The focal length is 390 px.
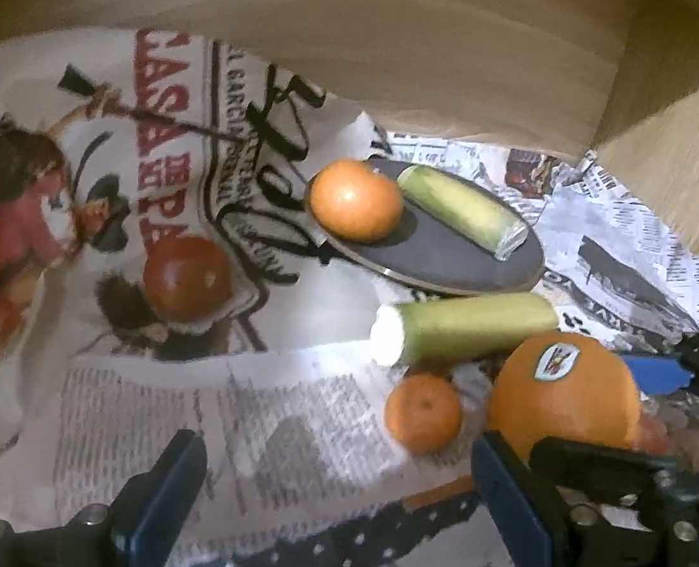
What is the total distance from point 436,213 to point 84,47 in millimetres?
294

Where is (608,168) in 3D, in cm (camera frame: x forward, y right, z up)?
(45.7, 37.2, 17.8)

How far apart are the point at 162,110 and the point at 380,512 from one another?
0.269 meters

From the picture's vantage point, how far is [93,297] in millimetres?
203

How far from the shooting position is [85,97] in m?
0.193

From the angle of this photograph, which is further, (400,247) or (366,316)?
(400,247)

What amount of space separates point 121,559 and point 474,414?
0.172 meters

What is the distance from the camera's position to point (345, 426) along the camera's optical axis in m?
0.168

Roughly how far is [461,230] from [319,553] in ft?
0.828

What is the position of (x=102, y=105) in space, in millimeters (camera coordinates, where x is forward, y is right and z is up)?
(204, -162, 125)

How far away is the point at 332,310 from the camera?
229 mm

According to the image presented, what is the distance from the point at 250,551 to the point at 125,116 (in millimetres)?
264

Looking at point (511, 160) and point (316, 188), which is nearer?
point (316, 188)

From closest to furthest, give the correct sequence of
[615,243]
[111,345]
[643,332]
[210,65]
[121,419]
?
[121,419] < [111,345] < [210,65] < [643,332] < [615,243]

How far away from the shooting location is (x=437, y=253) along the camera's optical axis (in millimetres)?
282

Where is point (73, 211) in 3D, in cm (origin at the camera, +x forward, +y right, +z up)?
(21.5, -18.6, 5.5)

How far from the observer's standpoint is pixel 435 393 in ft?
0.517

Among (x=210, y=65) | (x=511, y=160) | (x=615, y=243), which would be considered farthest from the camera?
(x=511, y=160)

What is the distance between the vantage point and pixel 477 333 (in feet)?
0.652

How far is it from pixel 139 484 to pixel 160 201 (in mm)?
226

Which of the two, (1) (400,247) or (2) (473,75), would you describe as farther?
(2) (473,75)

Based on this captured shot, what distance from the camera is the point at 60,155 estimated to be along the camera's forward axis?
0.202 m

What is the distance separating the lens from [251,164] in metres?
0.292
